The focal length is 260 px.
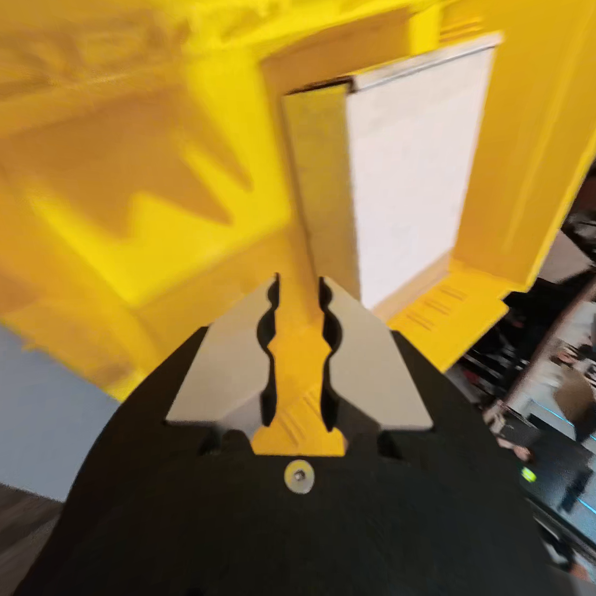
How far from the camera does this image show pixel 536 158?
0.174 meters

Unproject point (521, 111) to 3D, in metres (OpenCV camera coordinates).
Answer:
(0.146, -0.122, 0.166)

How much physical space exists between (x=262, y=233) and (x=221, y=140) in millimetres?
55

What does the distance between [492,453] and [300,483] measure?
0.043 meters

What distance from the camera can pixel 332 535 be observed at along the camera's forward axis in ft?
0.139

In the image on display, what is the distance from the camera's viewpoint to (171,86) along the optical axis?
111 mm

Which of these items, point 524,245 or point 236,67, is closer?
point 236,67

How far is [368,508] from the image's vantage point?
0.045 meters

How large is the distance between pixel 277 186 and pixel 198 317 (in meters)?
0.098

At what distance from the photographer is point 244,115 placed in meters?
0.132

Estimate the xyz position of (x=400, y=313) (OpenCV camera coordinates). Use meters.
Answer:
(0.090, 0.014, 0.226)

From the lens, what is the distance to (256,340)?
88 millimetres

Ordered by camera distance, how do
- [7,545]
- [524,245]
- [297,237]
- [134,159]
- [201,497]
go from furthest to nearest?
[7,545]
[524,245]
[297,237]
[134,159]
[201,497]

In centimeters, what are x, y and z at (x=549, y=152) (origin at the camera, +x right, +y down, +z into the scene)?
(16.5, -9.6, 16.7)

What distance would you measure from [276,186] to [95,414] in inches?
7.24

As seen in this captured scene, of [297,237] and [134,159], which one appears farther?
[297,237]

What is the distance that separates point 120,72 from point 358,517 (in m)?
0.118

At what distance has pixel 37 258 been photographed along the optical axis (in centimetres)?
9.1

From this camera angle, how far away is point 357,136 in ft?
0.377

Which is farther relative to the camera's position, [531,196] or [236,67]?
[531,196]

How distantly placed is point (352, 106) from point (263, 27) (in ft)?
0.154

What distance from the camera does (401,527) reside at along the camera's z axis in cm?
4.3

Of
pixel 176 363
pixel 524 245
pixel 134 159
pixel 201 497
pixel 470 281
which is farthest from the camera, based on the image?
pixel 470 281
